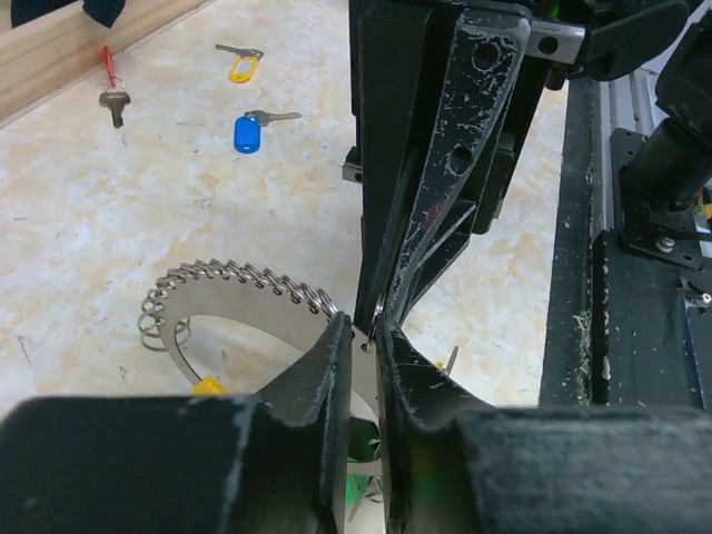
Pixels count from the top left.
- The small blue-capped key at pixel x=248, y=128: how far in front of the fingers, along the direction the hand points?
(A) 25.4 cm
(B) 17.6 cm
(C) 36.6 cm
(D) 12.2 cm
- A
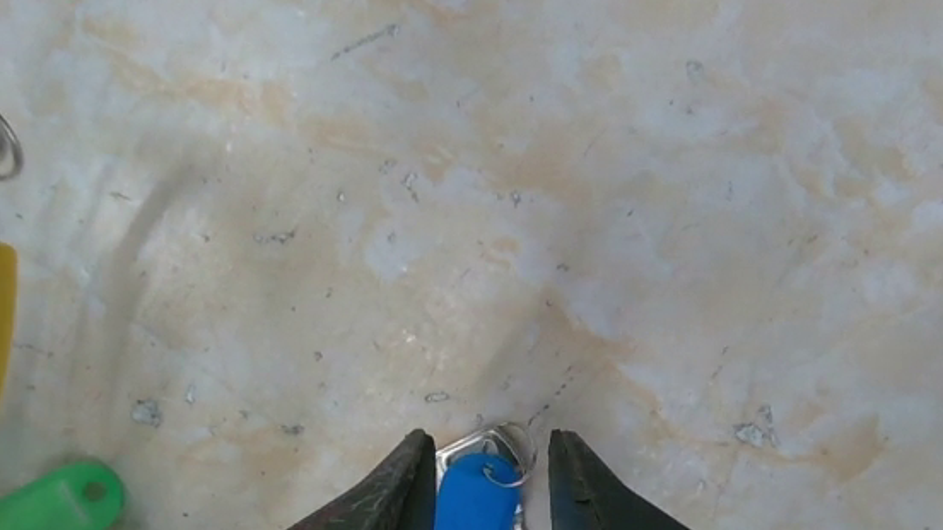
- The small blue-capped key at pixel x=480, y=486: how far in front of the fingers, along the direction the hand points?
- 0.9 cm
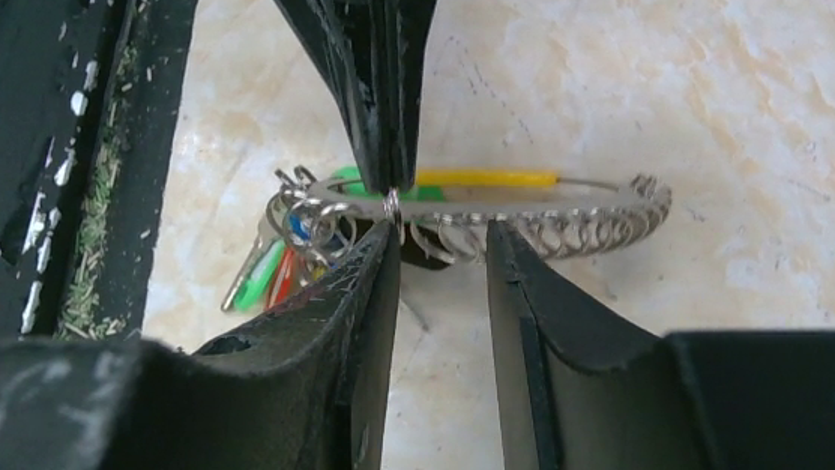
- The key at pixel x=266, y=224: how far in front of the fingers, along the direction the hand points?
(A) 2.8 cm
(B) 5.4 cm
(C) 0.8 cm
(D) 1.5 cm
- B
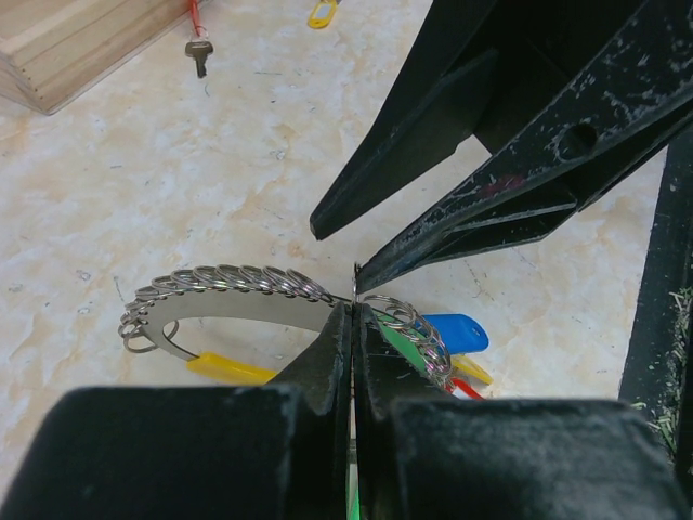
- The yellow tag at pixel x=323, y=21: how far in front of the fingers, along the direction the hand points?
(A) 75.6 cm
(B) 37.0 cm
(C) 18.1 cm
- B
